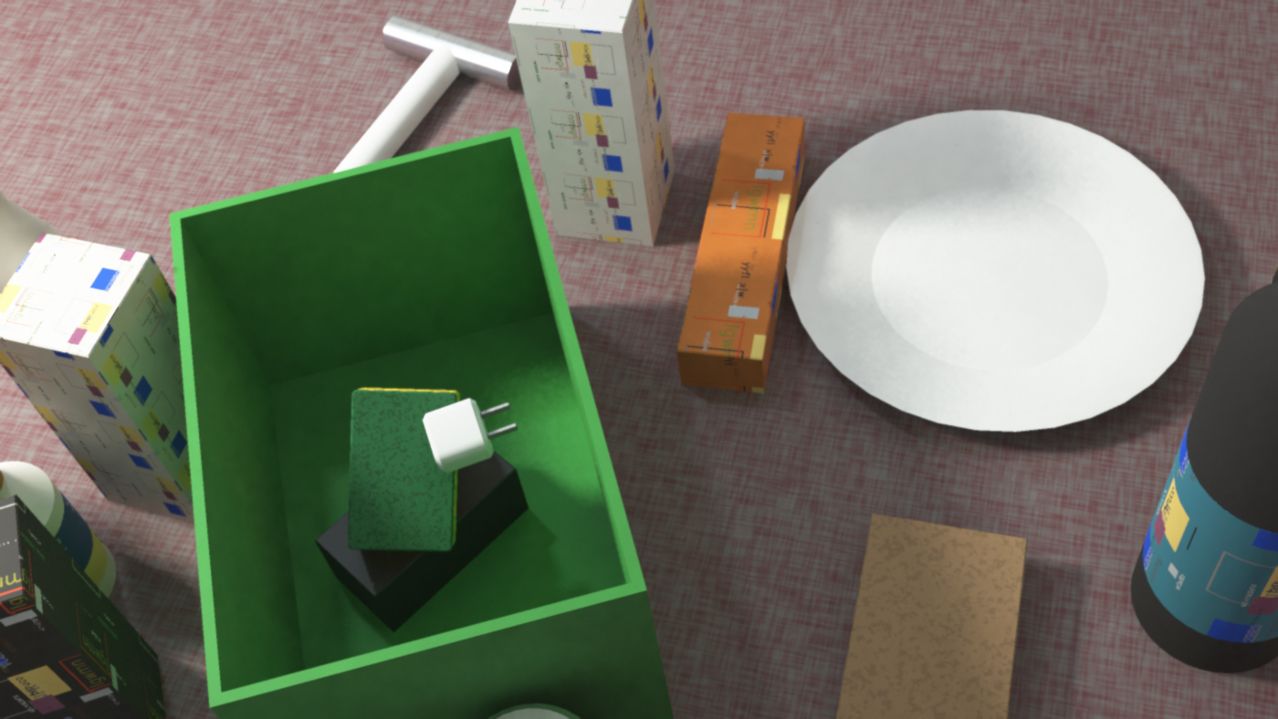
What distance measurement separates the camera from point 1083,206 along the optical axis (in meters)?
0.984

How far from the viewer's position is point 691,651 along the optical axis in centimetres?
84.0

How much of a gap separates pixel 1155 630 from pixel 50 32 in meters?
0.931

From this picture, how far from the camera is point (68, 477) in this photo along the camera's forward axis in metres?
0.948

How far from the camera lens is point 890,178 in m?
1.007

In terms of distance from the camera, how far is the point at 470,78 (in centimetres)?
111.7

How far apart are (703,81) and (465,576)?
1.375 feet

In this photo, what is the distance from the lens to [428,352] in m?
0.973

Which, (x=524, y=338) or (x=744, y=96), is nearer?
(x=524, y=338)

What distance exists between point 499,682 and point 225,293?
316 millimetres

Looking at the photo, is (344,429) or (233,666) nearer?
(233,666)

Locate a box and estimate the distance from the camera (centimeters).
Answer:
[597, 114], 91.2 centimeters

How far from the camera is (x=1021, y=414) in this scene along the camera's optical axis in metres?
0.886

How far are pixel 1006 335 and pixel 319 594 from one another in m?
0.446

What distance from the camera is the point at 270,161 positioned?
108.8 centimetres

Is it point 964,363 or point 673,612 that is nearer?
point 673,612

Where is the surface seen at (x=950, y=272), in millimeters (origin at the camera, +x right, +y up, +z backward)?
(200, 56, -967)

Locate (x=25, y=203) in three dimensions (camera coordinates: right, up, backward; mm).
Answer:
(-444, 113, -1088)
